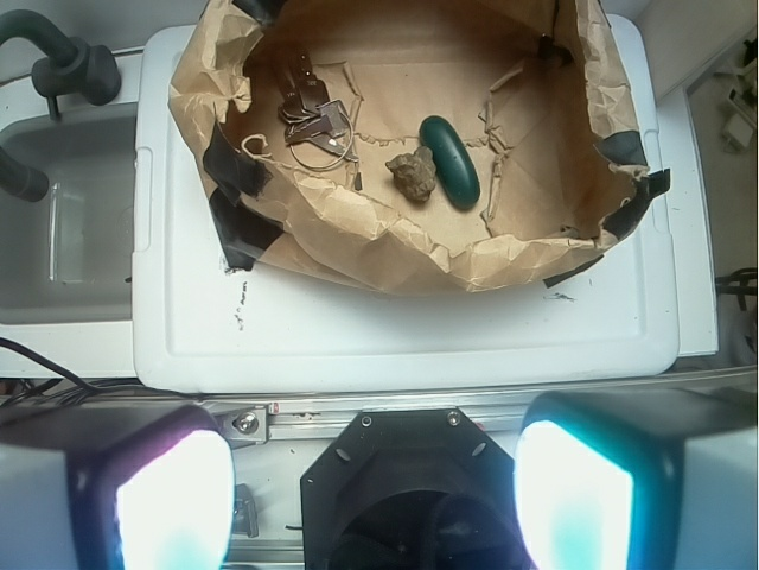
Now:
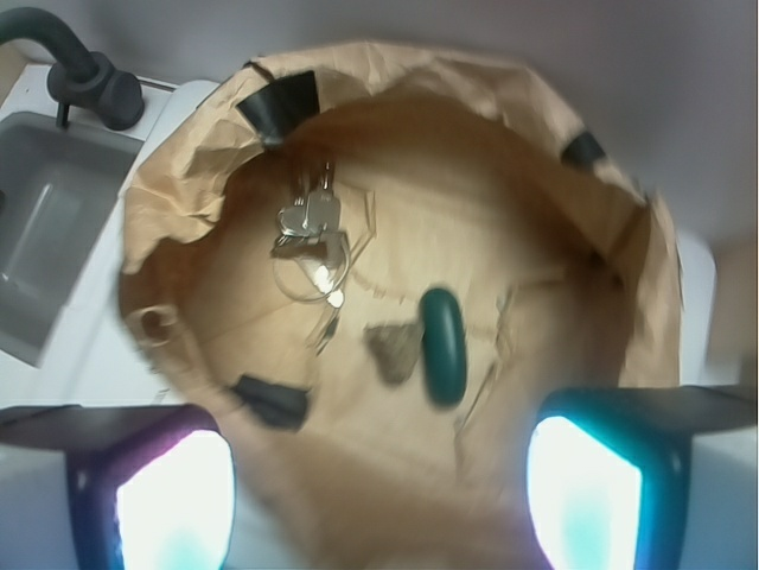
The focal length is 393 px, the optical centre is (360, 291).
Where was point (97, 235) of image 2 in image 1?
[132, 190]
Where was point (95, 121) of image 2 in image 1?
[83, 103]
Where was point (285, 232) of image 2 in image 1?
[290, 121]
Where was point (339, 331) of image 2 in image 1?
[365, 181]
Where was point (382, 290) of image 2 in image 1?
[385, 138]
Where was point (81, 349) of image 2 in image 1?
[161, 281]
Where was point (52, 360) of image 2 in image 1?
[141, 300]
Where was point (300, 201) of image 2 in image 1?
[292, 93]
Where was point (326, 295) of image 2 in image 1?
[344, 156]
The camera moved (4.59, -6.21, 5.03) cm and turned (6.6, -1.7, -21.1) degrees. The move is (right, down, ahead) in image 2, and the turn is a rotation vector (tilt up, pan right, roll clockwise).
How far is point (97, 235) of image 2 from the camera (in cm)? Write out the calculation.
Match in image 1: (132, 190)
Lens distortion: too large to triangulate
Depth ≈ 25.7 cm
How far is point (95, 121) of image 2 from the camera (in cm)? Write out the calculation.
Match in image 1: (83, 103)
Lens distortion: too large to triangulate
Depth ≈ 27.6 cm
